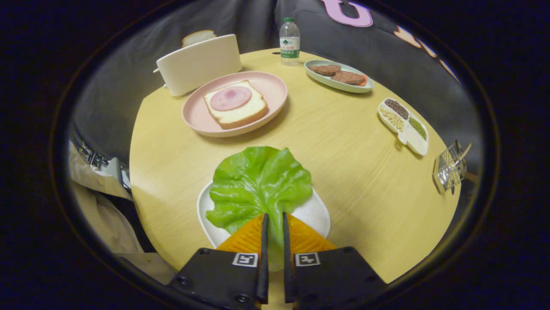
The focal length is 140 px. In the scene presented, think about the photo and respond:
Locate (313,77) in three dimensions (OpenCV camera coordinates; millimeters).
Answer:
(85, -231, 278)

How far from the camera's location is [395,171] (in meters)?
0.179

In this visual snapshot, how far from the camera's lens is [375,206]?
0.155 meters

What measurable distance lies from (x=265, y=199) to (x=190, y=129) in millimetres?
203

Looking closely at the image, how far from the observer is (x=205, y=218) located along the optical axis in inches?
5.57

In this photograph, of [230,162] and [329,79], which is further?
[329,79]

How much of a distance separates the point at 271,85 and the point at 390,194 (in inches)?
12.49

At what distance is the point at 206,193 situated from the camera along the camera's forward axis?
158 mm

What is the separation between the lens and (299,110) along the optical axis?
0.238m

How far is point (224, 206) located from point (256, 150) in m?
0.082

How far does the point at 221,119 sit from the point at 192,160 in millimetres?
86

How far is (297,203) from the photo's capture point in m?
0.151

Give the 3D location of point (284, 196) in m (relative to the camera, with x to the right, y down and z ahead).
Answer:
(0.006, 0.044, 0.145)

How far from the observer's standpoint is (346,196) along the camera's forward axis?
165 millimetres

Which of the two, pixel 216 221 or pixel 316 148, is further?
pixel 316 148

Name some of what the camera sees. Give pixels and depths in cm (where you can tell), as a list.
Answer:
- green lettuce leaf (257, 184): 15.3 cm
- white tray (316, 213): 14.6 cm
- round pink ham slice (230, 98): 22.4 cm
- round wooden table (344, 150): 19.9 cm
- white toaster (197, 63)
- pink plate (275, 88): 24.6 cm

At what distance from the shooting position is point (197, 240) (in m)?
0.133
